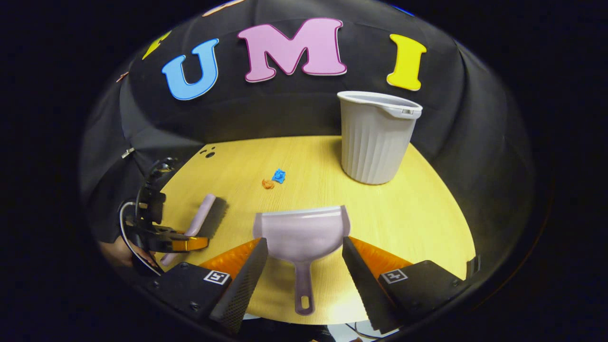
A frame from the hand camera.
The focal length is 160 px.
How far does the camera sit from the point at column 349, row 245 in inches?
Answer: 5.0 in
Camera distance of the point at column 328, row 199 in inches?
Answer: 15.4 in
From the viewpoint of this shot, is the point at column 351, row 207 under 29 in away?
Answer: yes
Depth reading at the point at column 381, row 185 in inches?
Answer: 15.8 in
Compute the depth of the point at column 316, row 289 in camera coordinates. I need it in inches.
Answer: 8.8 in
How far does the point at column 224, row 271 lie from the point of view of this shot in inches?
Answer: 3.2 in
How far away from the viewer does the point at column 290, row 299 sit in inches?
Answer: 8.2 in
